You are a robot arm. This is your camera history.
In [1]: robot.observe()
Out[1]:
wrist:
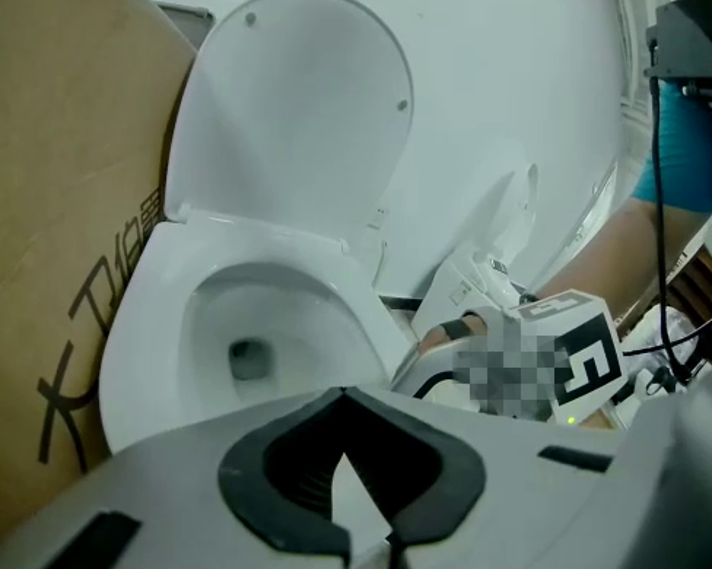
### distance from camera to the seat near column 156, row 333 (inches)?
6.4

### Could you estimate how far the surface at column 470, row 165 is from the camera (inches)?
30.6

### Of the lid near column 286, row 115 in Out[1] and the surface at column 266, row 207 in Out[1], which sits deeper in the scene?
surface at column 266, row 207 in Out[1]

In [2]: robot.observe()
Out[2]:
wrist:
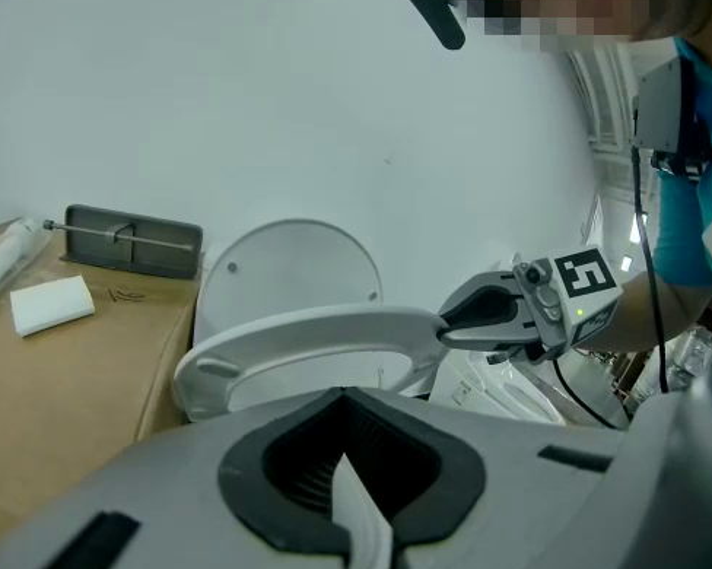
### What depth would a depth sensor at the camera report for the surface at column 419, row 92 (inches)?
21.9

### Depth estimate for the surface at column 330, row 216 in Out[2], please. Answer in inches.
23.3

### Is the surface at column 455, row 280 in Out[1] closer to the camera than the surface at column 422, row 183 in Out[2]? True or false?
false

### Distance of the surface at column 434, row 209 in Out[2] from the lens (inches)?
29.3

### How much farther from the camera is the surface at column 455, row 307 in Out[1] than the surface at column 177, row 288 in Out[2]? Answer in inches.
24.5

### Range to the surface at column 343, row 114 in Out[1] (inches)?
11.8

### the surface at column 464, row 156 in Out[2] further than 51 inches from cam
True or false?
false

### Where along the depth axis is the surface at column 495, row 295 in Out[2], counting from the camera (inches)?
9.4

